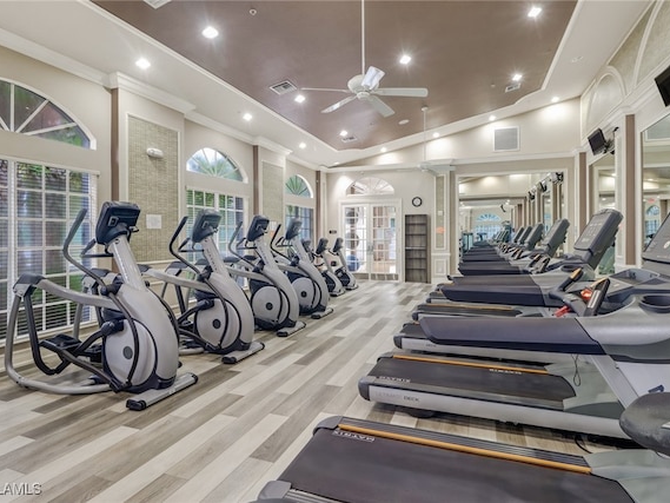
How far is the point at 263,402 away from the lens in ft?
9.02

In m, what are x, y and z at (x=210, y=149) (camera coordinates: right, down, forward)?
(-2.23, -1.83, 6.79)

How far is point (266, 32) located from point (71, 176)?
2799mm

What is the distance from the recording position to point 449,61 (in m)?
5.67

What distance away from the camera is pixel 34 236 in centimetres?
407

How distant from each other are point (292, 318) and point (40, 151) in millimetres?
3292

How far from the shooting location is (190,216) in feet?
20.8

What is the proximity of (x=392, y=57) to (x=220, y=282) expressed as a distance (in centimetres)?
393

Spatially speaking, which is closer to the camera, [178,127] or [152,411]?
[152,411]

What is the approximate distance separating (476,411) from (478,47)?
5.06m

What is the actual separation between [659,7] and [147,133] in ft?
20.9

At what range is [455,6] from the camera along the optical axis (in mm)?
4283

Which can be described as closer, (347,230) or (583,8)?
(583,8)

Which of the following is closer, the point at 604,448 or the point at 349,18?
the point at 604,448

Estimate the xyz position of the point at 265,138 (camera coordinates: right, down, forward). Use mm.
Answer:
(-1435, -2333, 7850)

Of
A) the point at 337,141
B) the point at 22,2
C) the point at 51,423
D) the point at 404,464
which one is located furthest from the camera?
the point at 337,141

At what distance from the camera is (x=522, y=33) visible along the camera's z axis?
16.9 ft

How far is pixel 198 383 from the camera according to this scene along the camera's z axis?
309 cm

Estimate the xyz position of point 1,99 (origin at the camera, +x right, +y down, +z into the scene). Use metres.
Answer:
(-3.31, -1.51, 3.78)

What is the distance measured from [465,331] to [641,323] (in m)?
0.56

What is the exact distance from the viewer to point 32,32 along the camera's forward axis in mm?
3772

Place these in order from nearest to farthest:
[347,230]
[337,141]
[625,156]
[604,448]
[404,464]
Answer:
[404,464], [604,448], [625,156], [337,141], [347,230]

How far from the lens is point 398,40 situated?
4.88m
